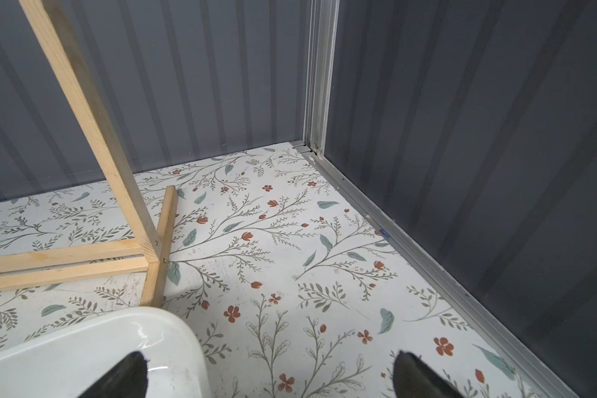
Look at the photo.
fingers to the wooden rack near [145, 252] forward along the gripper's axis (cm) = 16.1
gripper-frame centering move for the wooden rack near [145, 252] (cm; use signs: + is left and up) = +13.6, -5.7
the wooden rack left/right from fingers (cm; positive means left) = +13.6
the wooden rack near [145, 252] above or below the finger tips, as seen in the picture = above
